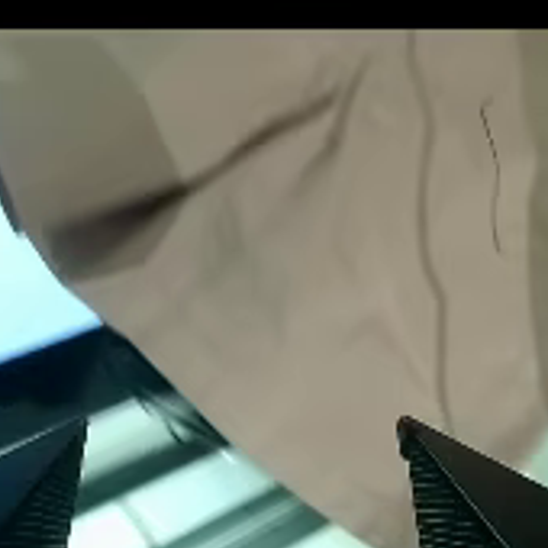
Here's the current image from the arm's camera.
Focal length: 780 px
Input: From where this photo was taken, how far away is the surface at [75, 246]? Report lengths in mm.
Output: 267 mm.
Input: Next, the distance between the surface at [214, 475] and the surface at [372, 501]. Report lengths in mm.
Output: 72 mm.
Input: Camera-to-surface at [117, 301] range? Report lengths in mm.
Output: 274 mm.
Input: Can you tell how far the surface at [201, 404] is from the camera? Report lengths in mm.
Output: 287 mm.
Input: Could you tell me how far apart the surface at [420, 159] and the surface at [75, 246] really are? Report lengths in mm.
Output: 147 mm.
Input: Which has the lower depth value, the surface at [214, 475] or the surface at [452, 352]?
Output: The surface at [214, 475].
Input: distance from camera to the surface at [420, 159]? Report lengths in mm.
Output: 326 mm.
